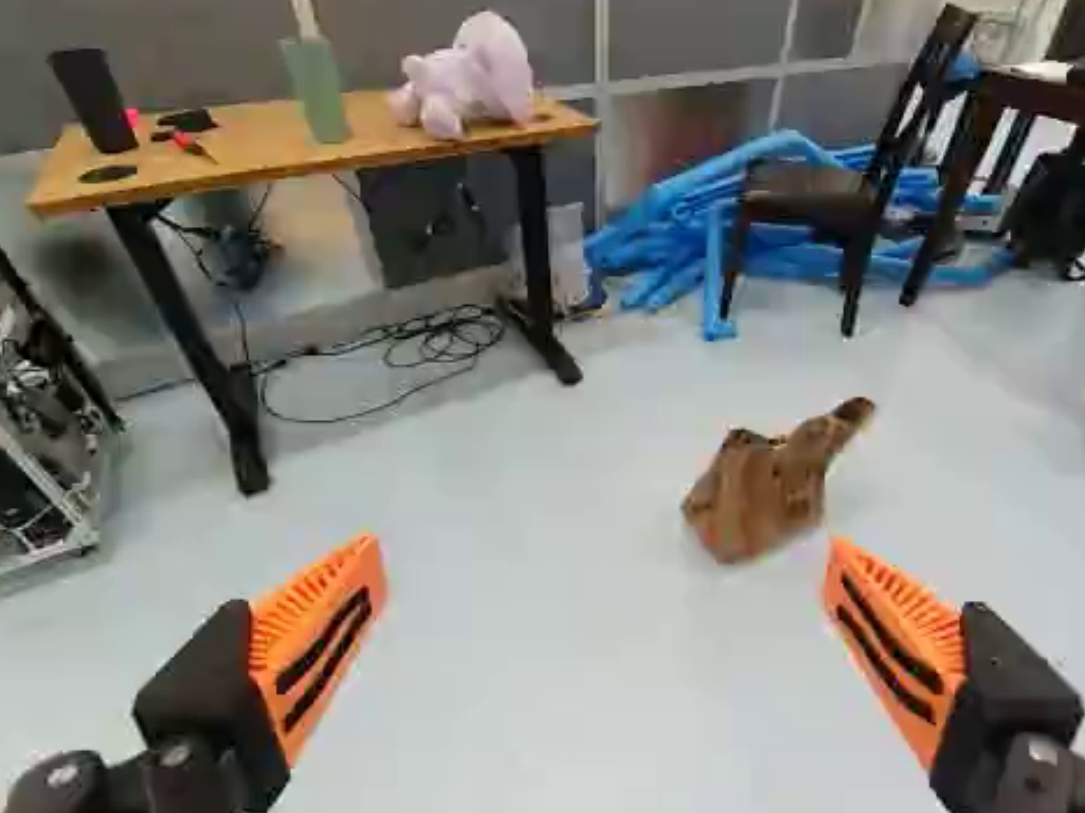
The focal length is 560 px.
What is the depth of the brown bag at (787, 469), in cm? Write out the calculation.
Actual size ≈ 39.6 cm
Edge pixels: (690, 522), (856, 433)
Apparent size = √((856 − 690)² + (522 − 433)²) = 188 px
Distance = focal length × actual size ÷ apparent size = 560 × 39.6 ÷ 188 = 118.0 cm
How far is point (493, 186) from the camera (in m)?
1.827
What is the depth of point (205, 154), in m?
1.042
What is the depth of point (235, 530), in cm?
125.7
